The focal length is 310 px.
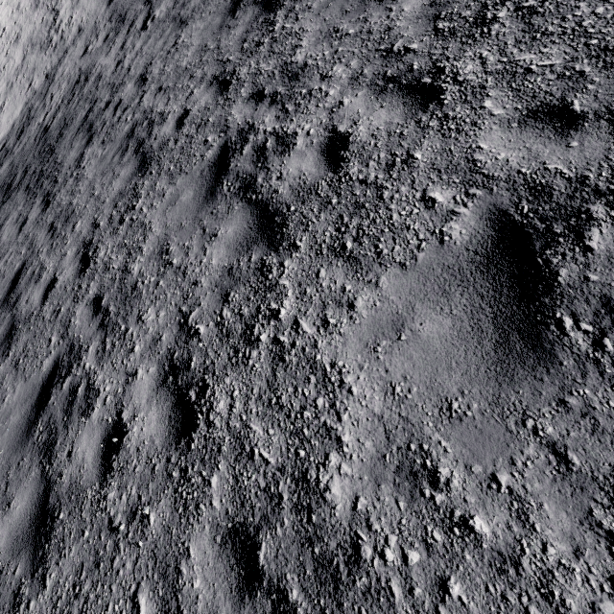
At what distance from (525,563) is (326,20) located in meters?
6.75

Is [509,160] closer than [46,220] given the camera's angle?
Yes

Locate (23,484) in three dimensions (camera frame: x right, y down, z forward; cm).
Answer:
(-347, 217, 376)

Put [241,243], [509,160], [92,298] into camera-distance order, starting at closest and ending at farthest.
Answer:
[509,160] → [241,243] → [92,298]

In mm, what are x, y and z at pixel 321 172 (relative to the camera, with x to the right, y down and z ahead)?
(169, -1534, 3494)

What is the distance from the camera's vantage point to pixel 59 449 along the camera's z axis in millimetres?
3699

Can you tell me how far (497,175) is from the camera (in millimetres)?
2488

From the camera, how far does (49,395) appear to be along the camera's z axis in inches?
169

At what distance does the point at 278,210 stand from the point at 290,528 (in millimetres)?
3035

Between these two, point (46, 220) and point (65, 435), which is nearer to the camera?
point (65, 435)

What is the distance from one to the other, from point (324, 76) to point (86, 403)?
533cm

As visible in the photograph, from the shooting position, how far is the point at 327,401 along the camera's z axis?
2393 millimetres

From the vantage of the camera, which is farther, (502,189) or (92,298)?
(92,298)

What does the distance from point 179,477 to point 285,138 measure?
13.4 ft

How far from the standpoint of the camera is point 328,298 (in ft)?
9.09

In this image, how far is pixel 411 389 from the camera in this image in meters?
2.14

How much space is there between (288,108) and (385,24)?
5.35 feet

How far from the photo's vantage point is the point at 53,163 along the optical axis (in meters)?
9.23

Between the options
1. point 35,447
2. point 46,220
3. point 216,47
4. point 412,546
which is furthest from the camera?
point 46,220

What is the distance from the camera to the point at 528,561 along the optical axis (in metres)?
1.56

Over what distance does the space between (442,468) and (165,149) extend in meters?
6.60

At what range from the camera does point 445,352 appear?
2139 millimetres

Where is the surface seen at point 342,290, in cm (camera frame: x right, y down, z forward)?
(31, -15, 274)
